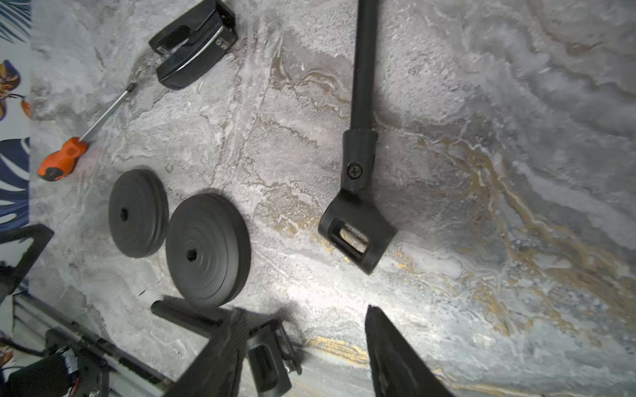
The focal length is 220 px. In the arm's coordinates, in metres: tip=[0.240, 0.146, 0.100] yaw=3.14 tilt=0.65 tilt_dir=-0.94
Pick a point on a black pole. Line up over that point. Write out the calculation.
Black pole: pixel (365, 35)
Going straight down, the gripper lands at: (357, 266)
Offset right in the picture ≈ 0.012 m
Offset up in the picture ≈ 0.165 m
Picture right, in the arm's axes = (cos(yaw), sin(yaw)) = (cos(3.14), sin(3.14)) = (-1.000, 0.002)
Picture up, in the arm's axes = (-sin(yaw), cos(yaw)) = (-0.002, -1.000)
Move = offset right × picture right + offset up × picture up = 0.012 × (-1.000, 0.002) + 0.165 × (-0.002, -1.000) = (-0.012, -0.165) m
Goal = tip + move = (0.240, 0.146) + (-0.012, -0.165) = (0.228, -0.019) m
Length of the move = √((-0.012)² + (-0.165)²) = 0.165 m
Lined up to begin with (within 0.02 m)? 0.165 ≥ 0.02, so no
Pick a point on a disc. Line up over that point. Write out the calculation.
Disc: pixel (137, 204)
Going straight down, the gripper lands at: (357, 266)
Offset right in the picture ≈ -0.272 m
Offset up in the picture ≈ 0.047 m
Picture right, in the arm's axes = (cos(yaw), sin(yaw)) = (cos(3.14), sin(3.14)) = (-1.000, 0.002)
Picture up, in the arm's axes = (-sin(yaw), cos(yaw)) = (-0.002, -1.000)
Move = offset right × picture right + offset up × picture up = -0.272 × (-1.000, 0.002) + 0.047 × (-0.002, -1.000) = (0.272, -0.048) m
Goal = tip + move = (0.240, 0.146) + (0.272, -0.048) = (0.512, 0.098) m
Length of the move = √(0.272² + (-0.048)²) = 0.276 m
Lined up to begin with (within 0.02 m)? 0.276 ≥ 0.02, so no
